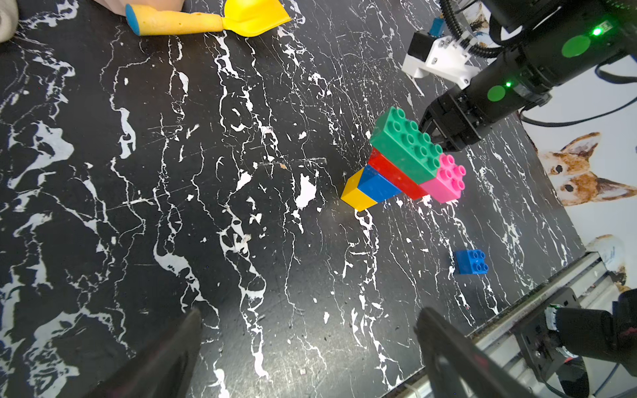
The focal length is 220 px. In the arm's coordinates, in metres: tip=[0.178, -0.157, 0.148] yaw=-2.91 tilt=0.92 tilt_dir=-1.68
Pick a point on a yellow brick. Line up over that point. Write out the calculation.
Yellow brick: at (352, 196)
Going straight down, the gripper lands at: (254, 302)
Offset right in the picture ~ 0.106 m
Offset up in the picture ~ 0.109 m
Picture right, in the arm's axes = (cos(yaw), sin(yaw)) = (cos(-2.91), sin(-2.91)) = (-0.973, -0.230)
Picture up, in the arm's axes = (-sin(yaw), cos(yaw)) = (0.230, -0.973)
Move = offset right * picture right + offset up * picture up = 0.106 * (-0.973, -0.230) + 0.109 * (0.230, -0.973) = (-0.078, -0.130) m
Goal = tip + move = (0.178, -0.157) + (-0.078, -0.130) = (0.100, -0.287) m
Length of the move = sqrt((-0.078)**2 + (-0.130)**2) = 0.152 m
Lined up before moving (within 0.02 m)? 0.152 >= 0.02, so no
